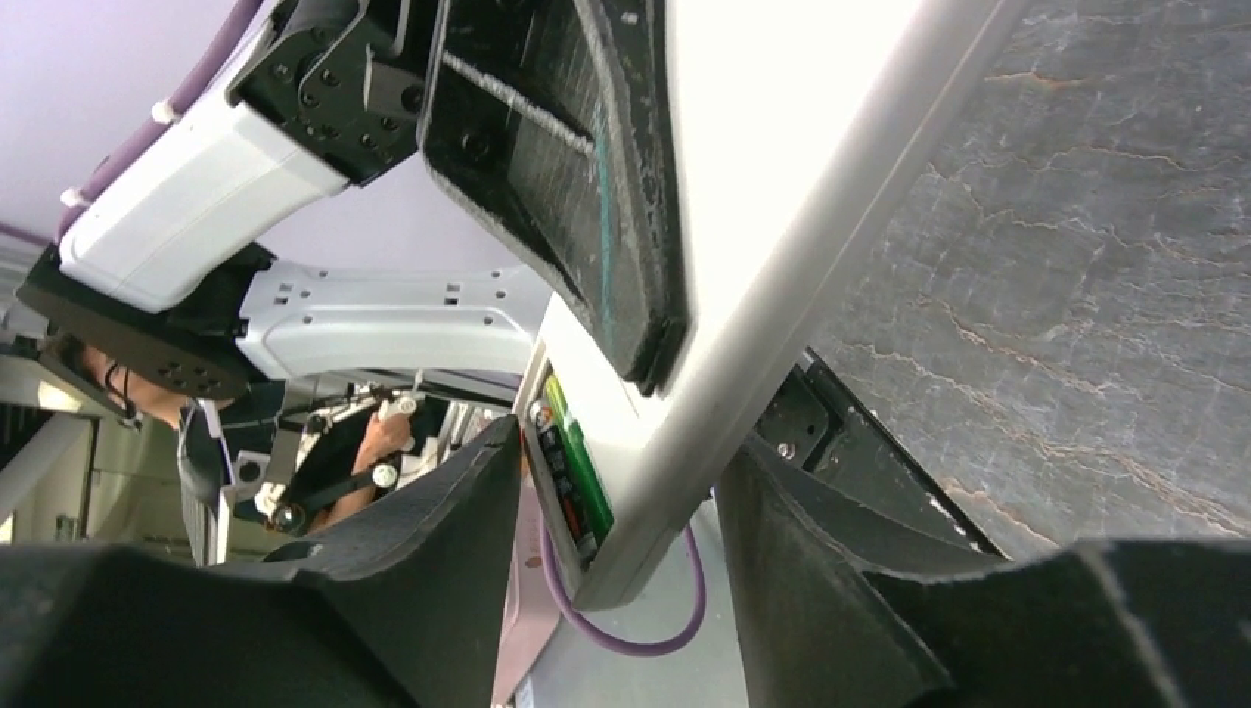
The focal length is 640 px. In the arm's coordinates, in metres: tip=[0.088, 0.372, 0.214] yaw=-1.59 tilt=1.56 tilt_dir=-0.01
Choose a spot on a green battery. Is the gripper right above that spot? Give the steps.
Green battery: at (571, 431)
Spot straight below the gripper: (616, 429)
Gap right in the image ≈ 0.013 m, after correcting for the viewing angle (in raw pixels, the point is left of the landing spot)
Gap up in the image ≈ -0.013 m
Image right, in the arm's axes = (cos(yaw), sin(yaw)) = (cos(-1.59), sin(-1.59)) = (-0.019, -1.000)
Image up, in the arm's axes = (-sin(yaw), cos(yaw)) = (1.000, -0.019)
Move = gap right × image right + gap up × image up = 0.013 × (-0.019, -1.000) + (-0.013) × (1.000, -0.019) = (-0.013, -0.013) m
Goal = tip + move = (0.088, 0.372) + (-0.013, -0.013) = (0.075, 0.359) m
Length of the move = √((-0.013)² + (-0.013)²) = 0.018 m
Lined up (within 0.02 m)? 0.018 < 0.02, so yes
